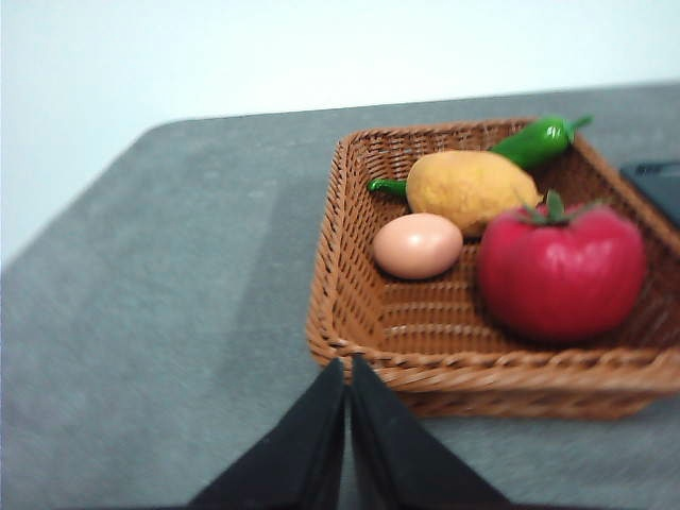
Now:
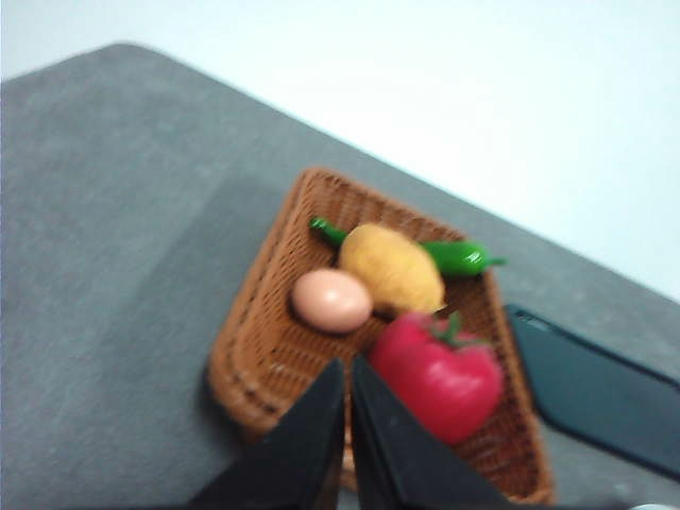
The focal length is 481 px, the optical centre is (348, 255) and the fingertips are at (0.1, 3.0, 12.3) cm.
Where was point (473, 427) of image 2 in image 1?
[629, 297]
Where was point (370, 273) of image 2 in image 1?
[445, 202]
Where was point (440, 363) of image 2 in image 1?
[555, 245]
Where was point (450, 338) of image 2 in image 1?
[556, 216]
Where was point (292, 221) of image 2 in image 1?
[343, 190]
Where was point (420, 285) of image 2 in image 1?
[503, 187]
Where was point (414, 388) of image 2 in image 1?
[536, 283]
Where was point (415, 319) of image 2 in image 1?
[508, 215]
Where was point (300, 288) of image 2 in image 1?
[379, 249]
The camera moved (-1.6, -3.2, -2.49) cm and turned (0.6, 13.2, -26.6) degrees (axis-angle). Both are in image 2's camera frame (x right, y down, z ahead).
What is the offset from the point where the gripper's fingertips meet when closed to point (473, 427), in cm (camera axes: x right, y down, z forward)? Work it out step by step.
Same point in image 1: (629, 297)
Lens distortion: small
Without the rotation = (629, 297) rotated by (-0.6, -13.2, 26.6) degrees = (456, 385)
Disparity in y = 385 − 427 = -42 px
Pixels from centre = 385 − 255 = 130 px
Depth = (focal length × move down − pixels from centre × move ahead) / disparity = (481 × (-3.2) − 130 × (-2.49)) / (-42) = (-1539.2 − (-323.7)) / (-42) = -1215.5 / (-42) = 28.9 cm
Right of the camera = (x − centre x) × depth / focal length = (473 − 348) × 28.9 / 481 = 7.5 cm
Down from the camera = (y − centre y) × depth / focal length = (427 − 255) × 28.9 / 481 = 10.3 cm
Offset = (right, down, depth) − fingertips = (7.5, 10.3, 28.9) − (0.1, 3.0, 12.3) = (7.4, 7.3, 16.6) cm
Between the fingers? no
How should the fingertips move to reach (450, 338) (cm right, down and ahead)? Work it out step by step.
Same point in image 1: (556, 216)
Lens distortion: small
Without the rotation = (556, 216) rotated by (-0.6, -13.2, 26.6) degrees = (433, 290)
Disparity in y = 290 − 338 = -48 px
Pixels from centre = 290 − 255 = 35 px
Depth = (focal length × move down − pixels from centre × move ahead) / disparity = (481 × (-3.2) − 35 × (-2.49)) / (-48) = (-1539.2 − (-87.15)) / (-48) = -1452.05 / (-48) = 30.3 cm
Right of the camera = (x − centre x) × depth / focal length = (450 − 348) × 30.3 / 481 = 6.4 cm
Down from the camera = (y − centre y) × depth / focal length = (338 − 255) × 30.3 / 481 = 5.2 cm
Offset = (right, down, depth) − fingertips = (6.4, 5.2, 30.3) − (0.1, 3.0, 12.3) = (6.3, 2.2, 18.0) cm
Between the fingers? no
